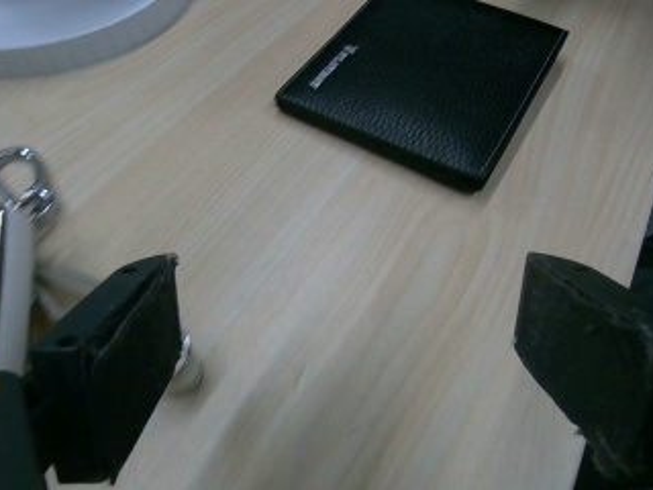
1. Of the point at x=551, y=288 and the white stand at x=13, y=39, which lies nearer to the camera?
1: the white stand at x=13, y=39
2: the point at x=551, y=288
2
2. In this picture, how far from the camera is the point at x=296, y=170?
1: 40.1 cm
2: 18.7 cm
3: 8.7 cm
2
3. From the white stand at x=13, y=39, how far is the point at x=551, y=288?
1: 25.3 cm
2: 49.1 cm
1
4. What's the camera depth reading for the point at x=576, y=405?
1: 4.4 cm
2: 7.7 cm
2
